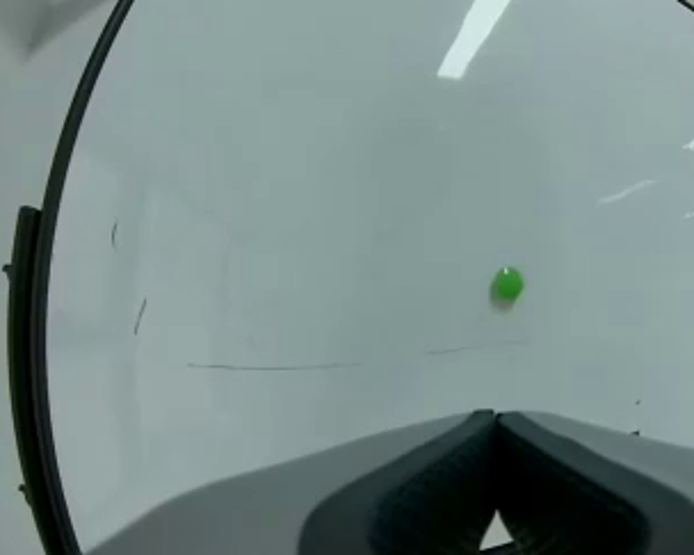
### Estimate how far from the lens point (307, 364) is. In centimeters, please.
Approx. 30.6 cm.

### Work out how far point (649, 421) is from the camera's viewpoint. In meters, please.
Approx. 0.293 m.

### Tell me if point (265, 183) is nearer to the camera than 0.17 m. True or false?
False.

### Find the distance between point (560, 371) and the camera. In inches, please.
Approx. 11.8 in.

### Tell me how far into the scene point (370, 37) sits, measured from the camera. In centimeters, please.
Approx. 32.8 cm.

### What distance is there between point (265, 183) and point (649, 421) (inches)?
Approx. 19.5 in.

